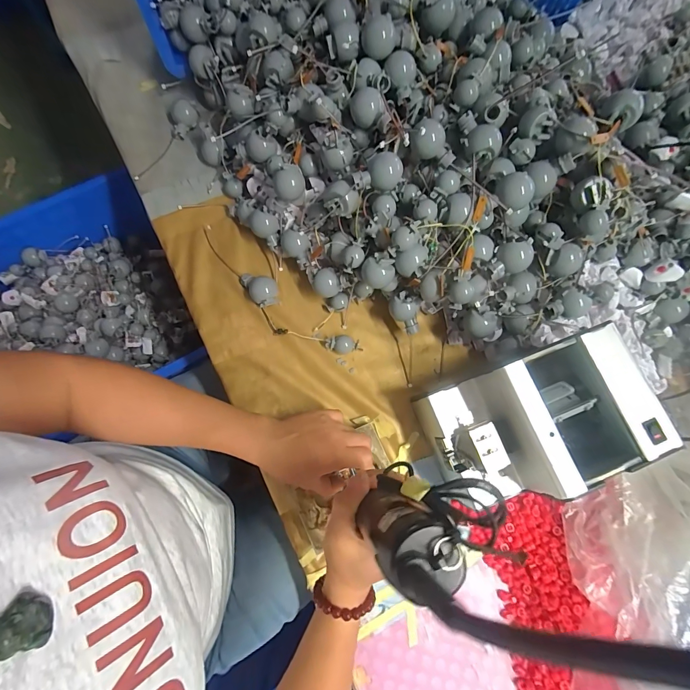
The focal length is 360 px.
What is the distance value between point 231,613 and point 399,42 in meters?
0.701

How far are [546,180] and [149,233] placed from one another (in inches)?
31.65

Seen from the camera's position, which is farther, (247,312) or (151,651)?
(247,312)

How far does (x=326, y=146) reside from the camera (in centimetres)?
40.6

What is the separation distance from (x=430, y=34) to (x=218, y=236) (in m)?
0.370

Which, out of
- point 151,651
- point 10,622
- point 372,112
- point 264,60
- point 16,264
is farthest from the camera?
point 16,264

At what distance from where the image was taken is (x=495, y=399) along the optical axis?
1.148 feet

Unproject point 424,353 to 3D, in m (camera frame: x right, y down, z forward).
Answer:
(0.105, 0.012, 0.481)

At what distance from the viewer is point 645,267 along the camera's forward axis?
48.8 centimetres

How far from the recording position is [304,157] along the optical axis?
1.440 ft

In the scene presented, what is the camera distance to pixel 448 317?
485 mm

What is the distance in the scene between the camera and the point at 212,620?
379 mm

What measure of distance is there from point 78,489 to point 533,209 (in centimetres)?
49.9

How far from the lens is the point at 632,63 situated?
0.645 m

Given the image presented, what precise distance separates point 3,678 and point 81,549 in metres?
0.057

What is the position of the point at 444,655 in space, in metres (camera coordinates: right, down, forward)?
(0.109, 0.342, 0.399)

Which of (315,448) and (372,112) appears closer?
(315,448)

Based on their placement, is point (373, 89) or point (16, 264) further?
point (16, 264)

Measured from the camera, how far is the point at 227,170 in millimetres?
514

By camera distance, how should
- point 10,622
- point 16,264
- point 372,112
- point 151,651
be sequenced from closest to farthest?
1. point 10,622
2. point 151,651
3. point 372,112
4. point 16,264

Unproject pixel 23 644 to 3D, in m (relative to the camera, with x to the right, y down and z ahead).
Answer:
(-0.154, 0.143, 0.173)

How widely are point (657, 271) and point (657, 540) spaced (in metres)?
0.328

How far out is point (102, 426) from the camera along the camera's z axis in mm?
326
